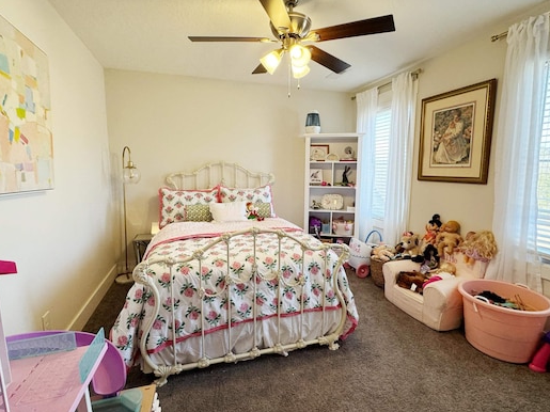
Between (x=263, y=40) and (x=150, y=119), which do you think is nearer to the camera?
(x=263, y=40)

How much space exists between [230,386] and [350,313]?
0.96m

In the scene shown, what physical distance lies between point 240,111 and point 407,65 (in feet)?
6.77

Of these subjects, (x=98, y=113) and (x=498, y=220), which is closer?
(x=498, y=220)

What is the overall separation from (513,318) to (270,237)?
5.87ft

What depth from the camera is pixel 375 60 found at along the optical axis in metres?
2.95

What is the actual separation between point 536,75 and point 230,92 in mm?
3031

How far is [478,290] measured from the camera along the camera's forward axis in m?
2.26

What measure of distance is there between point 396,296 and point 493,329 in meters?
0.84

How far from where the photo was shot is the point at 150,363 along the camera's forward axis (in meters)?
1.68

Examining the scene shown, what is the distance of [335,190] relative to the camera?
13.2 feet

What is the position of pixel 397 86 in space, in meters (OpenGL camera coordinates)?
(1.41, 1.37, -3.16)

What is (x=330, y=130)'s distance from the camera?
4.19 metres

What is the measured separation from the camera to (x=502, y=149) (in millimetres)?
2148

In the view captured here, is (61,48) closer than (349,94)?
Yes

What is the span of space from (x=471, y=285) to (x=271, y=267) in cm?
168

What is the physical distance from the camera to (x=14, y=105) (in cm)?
144

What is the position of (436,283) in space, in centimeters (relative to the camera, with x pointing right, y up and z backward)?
(135, -65, -231)

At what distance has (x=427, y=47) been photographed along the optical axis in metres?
2.63

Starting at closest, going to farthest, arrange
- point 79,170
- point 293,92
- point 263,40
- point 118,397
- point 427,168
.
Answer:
point 118,397 < point 263,40 < point 79,170 < point 427,168 < point 293,92

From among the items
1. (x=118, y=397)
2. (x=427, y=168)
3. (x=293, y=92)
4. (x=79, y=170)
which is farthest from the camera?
(x=293, y=92)

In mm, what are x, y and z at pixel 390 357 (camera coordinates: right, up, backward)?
(823, -1078, -1985)

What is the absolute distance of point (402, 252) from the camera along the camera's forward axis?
121 inches
